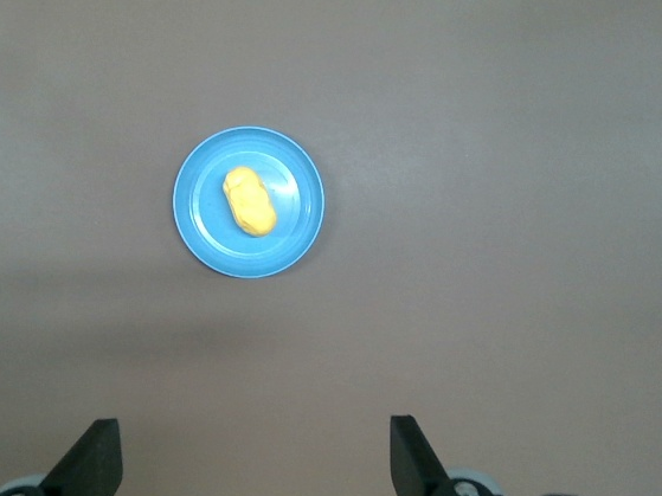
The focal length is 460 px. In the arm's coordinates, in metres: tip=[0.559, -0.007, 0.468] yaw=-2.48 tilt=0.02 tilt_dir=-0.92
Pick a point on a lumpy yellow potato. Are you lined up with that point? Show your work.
Lumpy yellow potato: at (244, 189)
Spot straight below the gripper: (274, 270)
Error right in the image ~ -0.034 m
Error up in the image ~ 0.105 m
Image right, in the arm's axes = (cos(yaw), sin(yaw)) = (cos(-2.48), sin(-2.48)) = (-0.789, -0.614)
Image up, in the arm's axes = (-sin(yaw), cos(yaw)) = (0.614, -0.789)
Move = error right * image right + error up * image up = -0.034 * (-0.789, -0.614) + 0.105 * (0.614, -0.789) = (0.091, -0.062) m
Target = tip + move = (0.559, -0.007) + (0.091, -0.062) = (0.650, -0.069) m
Distance to move = sqrt(0.091**2 + (-0.062)**2) = 0.110 m
Lined up (within 0.02 m)? 0.110 >= 0.02, so no
